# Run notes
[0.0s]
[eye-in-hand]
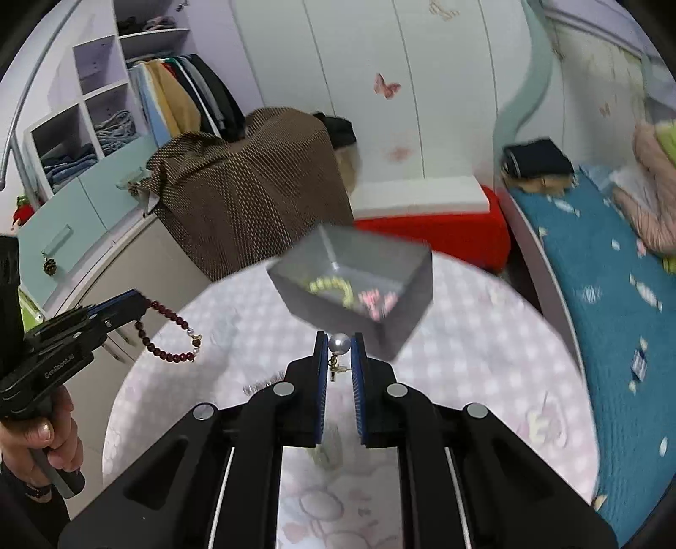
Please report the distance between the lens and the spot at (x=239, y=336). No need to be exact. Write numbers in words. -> thirty centimetres
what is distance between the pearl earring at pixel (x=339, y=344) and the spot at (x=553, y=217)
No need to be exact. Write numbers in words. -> one hundred centimetres
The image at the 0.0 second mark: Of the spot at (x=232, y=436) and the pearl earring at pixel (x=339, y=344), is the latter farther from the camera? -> yes
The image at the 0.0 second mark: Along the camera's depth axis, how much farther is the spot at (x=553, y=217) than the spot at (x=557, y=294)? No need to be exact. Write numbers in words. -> sixteen centimetres
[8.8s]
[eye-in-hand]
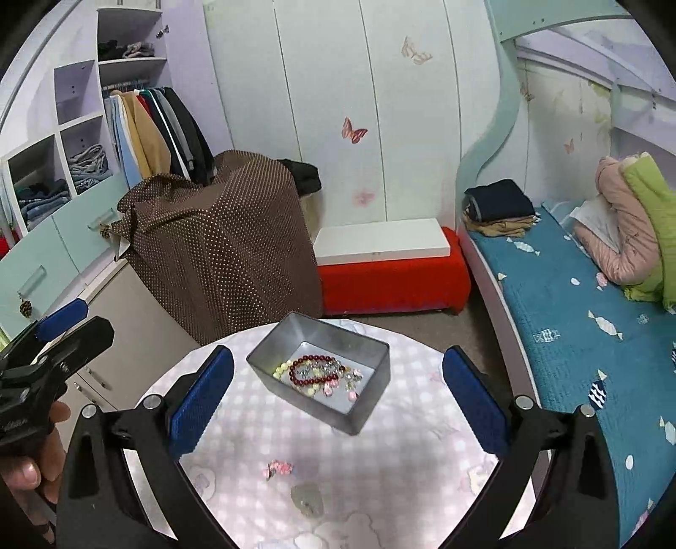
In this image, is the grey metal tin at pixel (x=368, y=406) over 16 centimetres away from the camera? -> yes
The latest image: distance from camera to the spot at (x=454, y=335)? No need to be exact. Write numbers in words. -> one hundred fourteen centimetres
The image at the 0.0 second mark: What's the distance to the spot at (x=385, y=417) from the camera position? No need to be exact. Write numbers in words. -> seven centimetres
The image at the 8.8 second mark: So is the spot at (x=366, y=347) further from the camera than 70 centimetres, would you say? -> no
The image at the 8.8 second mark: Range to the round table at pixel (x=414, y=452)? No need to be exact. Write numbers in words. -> twenty-two centimetres
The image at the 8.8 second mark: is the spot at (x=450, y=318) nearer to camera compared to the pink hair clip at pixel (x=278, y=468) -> no
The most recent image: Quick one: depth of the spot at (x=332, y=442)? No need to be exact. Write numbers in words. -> twenty-five centimetres
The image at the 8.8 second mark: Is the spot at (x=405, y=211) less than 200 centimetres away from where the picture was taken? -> yes
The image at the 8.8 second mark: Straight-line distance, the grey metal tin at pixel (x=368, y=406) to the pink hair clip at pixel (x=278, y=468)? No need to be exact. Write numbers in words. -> thirteen centimetres
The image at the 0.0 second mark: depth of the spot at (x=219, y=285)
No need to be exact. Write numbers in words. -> thirty-nine centimetres
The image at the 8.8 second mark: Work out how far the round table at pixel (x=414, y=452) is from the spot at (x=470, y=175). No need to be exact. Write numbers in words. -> one hundred twenty-five centimetres
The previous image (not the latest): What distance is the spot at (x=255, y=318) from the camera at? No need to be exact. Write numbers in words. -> thirty-two centimetres
